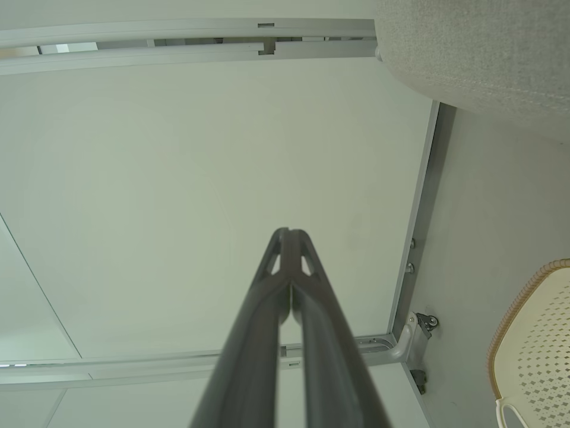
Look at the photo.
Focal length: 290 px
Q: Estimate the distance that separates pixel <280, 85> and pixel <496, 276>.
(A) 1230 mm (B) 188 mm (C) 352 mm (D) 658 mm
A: (D) 658 mm
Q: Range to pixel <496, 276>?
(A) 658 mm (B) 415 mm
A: (A) 658 mm
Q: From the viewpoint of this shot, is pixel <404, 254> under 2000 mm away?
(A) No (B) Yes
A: (B) Yes
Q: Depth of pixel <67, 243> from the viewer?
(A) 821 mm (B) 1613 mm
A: (A) 821 mm
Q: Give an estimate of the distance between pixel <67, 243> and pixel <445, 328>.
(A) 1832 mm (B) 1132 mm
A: (B) 1132 mm
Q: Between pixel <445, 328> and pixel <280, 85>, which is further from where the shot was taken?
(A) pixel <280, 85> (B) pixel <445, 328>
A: (B) pixel <445, 328>
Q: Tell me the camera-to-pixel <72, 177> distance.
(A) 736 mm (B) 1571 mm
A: (A) 736 mm
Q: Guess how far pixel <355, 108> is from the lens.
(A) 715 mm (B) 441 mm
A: (A) 715 mm
